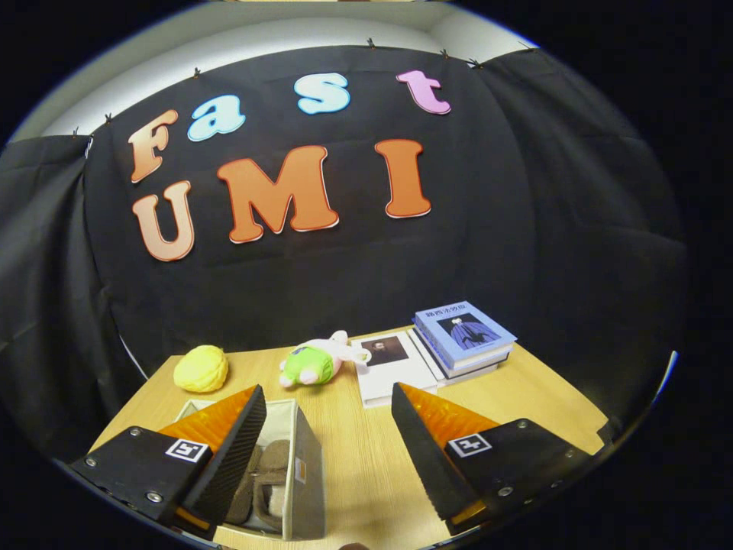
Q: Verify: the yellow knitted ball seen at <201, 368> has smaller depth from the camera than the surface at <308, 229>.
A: yes
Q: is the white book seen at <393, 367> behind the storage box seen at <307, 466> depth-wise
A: yes
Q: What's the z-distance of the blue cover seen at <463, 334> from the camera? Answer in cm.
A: Depth: 51.8 centimetres.
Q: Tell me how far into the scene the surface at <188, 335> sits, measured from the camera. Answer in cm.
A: I'd estimate 76.5 centimetres.
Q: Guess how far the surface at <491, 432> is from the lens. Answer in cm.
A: Maybe 7.2 centimetres.
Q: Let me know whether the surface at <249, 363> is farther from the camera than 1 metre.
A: no
